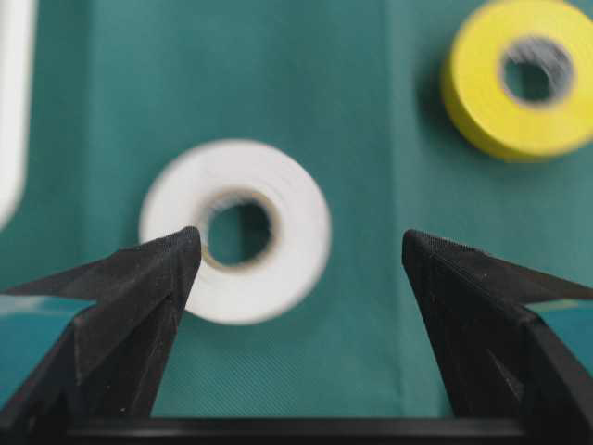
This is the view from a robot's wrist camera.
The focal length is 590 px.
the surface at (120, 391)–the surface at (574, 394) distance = 8.9 cm.
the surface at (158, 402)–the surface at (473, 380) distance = 16.1 cm.
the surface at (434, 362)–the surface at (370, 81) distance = 13.1 cm.
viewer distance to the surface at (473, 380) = 12.5 cm.
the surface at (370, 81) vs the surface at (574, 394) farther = The surface at (370, 81).
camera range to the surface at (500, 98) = 25.7 cm.
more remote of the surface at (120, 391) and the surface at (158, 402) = The surface at (158, 402).
